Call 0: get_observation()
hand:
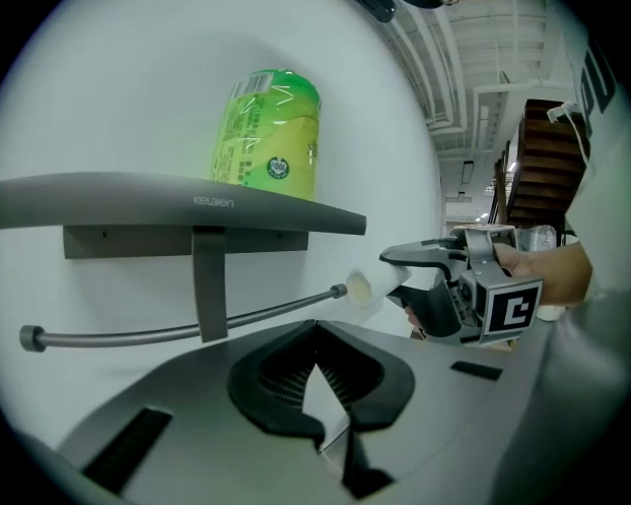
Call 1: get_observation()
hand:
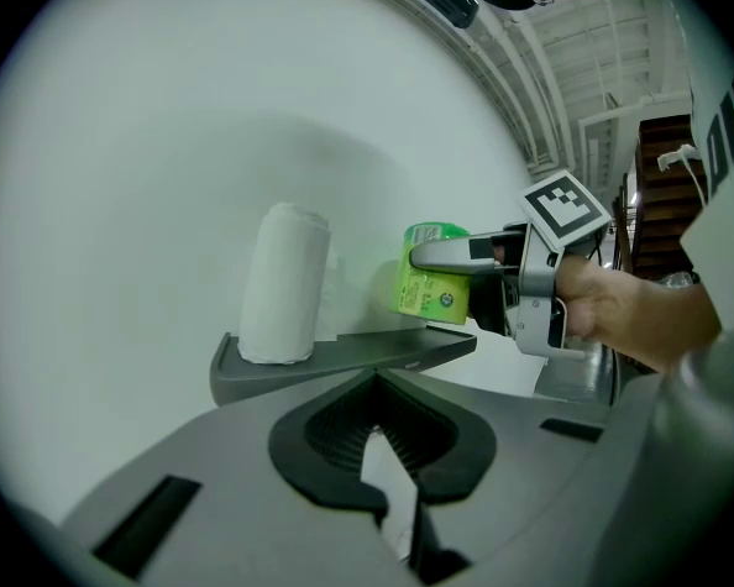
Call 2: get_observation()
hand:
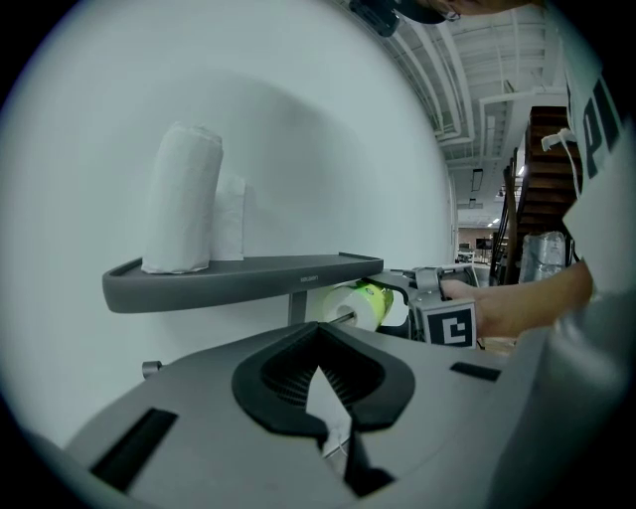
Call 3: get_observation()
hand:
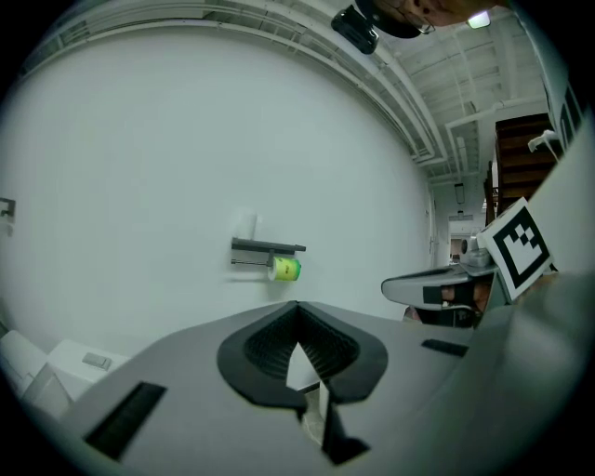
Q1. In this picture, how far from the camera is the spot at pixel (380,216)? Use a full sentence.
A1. From the lens, the spot at pixel (380,216) is about 101.9 cm away.

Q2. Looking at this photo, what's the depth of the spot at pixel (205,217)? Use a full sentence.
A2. The spot at pixel (205,217) sits 47.2 cm from the camera.

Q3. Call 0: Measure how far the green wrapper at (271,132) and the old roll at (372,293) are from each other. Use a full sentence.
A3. The straight-line distance between the green wrapper at (271,132) and the old roll at (372,293) is 17.6 cm.

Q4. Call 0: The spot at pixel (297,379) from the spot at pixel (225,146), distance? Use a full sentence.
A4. In the real scene, the spot at pixel (297,379) and the spot at pixel (225,146) are separated by 15.9 cm, point to point.

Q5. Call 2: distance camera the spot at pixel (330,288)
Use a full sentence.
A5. The spot at pixel (330,288) lies at roughly 27.8 cm from the camera.

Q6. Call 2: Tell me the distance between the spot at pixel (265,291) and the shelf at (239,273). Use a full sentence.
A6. A straight line from the spot at pixel (265,291) to the shelf at (239,273) would be 2.2 cm long.

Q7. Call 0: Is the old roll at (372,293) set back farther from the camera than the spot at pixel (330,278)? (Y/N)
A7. N

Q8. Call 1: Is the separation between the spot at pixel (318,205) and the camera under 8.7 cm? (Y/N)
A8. N

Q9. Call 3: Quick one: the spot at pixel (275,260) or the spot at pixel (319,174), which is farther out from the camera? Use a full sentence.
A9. Ranking the spot at pixel (319,174) and the spot at pixel (275,260) by depth, the farther comes out as the spot at pixel (319,174).

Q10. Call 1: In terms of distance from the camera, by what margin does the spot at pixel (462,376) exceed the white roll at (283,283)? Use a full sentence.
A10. The range offset of the spot at pixel (462,376) beyond the white roll at (283,283) is 27.1 cm.

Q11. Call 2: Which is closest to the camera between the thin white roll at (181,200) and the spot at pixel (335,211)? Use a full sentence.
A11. Of the thin white roll at (181,200) and the spot at pixel (335,211), the camera is closer to the thin white roll at (181,200).

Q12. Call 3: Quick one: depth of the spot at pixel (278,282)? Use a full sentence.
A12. The camera is separated from the spot at pixel (278,282) by 61.9 cm.

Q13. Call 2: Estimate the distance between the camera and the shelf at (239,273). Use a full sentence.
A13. The range from the camera to the shelf at (239,273) is 8.9 cm.

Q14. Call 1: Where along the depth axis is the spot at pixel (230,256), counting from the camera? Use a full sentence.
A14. The scene depth at the spot at pixel (230,256) is 15.5 cm.

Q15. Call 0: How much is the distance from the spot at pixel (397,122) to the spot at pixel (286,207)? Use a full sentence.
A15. The distance from the spot at pixel (397,122) to the spot at pixel (286,207) is 70.4 cm.

